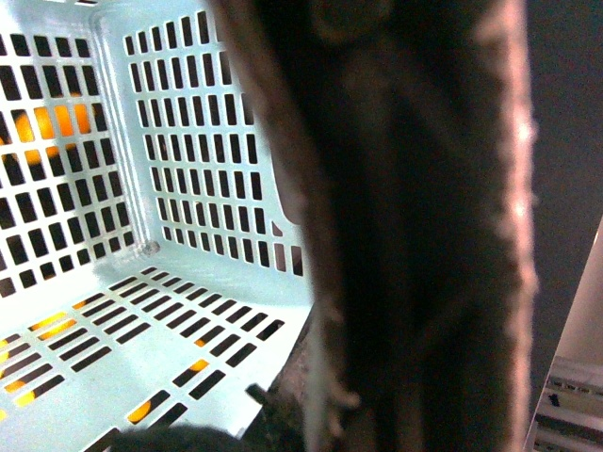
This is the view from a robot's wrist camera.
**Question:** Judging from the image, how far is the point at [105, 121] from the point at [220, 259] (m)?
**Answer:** 0.148 m

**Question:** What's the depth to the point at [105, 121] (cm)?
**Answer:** 30.8 cm

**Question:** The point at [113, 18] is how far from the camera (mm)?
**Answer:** 287 mm

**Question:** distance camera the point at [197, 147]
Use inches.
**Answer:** 11.7 in

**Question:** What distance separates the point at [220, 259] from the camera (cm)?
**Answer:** 32.0 cm

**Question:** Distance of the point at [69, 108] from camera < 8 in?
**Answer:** no

